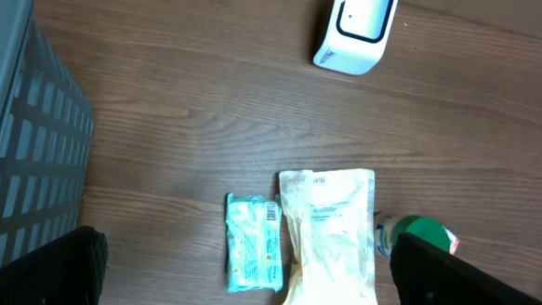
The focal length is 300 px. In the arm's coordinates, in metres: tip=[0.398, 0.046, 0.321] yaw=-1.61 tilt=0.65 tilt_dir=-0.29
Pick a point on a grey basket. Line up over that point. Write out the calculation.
Grey basket: pixel (20, 111)
Where the gripper would land: (200, 201)
Offset right in the image ≈ -0.122 m
Offset up in the image ≈ 0.062 m
Image right, in the arm's axes = (cos(yaw), sin(yaw)) = (cos(-1.61), sin(-1.61)) = (-0.039, -0.999)
Image up, in the arm's axes = (-sin(yaw), cos(yaw)) = (0.999, -0.039)
Move = offset right × image right + offset up × image up = -0.122 × (-0.039, -0.999) + 0.062 × (0.999, -0.039) = (0.067, 0.119) m
New position = tip + move = (0.398, 0.046) + (0.067, 0.119) = (0.465, 0.165) m
Distance to move = √(0.067² + 0.119²) = 0.137 m
Lined up to begin with (within 0.02 m)? 0.137 ≥ 0.02, so no
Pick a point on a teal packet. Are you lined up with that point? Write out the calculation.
Teal packet: pixel (255, 212)
Where the gripper would land: (200, 201)
Offset right in the image ≈ 0.072 m
Offset up in the image ≈ -0.012 m
Image right, in the arm's axes = (cos(yaw), sin(yaw)) = (cos(-1.61), sin(-1.61)) = (-0.039, -0.999)
Image up, in the arm's axes = (-sin(yaw), cos(yaw)) = (0.999, -0.039)
Move = offset right × image right + offset up × image up = 0.072 × (-0.039, -0.999) + (-0.012) × (0.999, -0.039) = (-0.015, -0.071) m
New position = tip + move = (0.398, 0.046) + (-0.015, -0.071) = (0.383, -0.025) m
Distance to move = √((-0.015)² + (-0.071)²) = 0.073 m
Lined up (within 0.02 m)? 0.073 ≥ 0.02, so no
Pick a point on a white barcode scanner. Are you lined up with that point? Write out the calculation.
White barcode scanner: pixel (362, 1)
Where the gripper would land: (200, 201)
Offset right in the image ≈ 0.205 m
Offset up in the image ≈ 0.275 m
Image right, in the arm's axes = (cos(yaw), sin(yaw)) = (cos(-1.61), sin(-1.61)) = (-0.039, -0.999)
Image up, in the arm's axes = (-sin(yaw), cos(yaw)) = (0.999, -0.039)
Move = offset right × image right + offset up × image up = 0.205 × (-0.039, -0.999) + 0.275 × (0.999, -0.039) = (0.267, -0.216) m
New position = tip + move = (0.398, 0.046) + (0.267, -0.216) = (0.665, -0.170) m
Distance to move = √(0.267² + (-0.216)²) = 0.343 m
Lined up (within 0.02 m)? 0.343 ≥ 0.02, so no
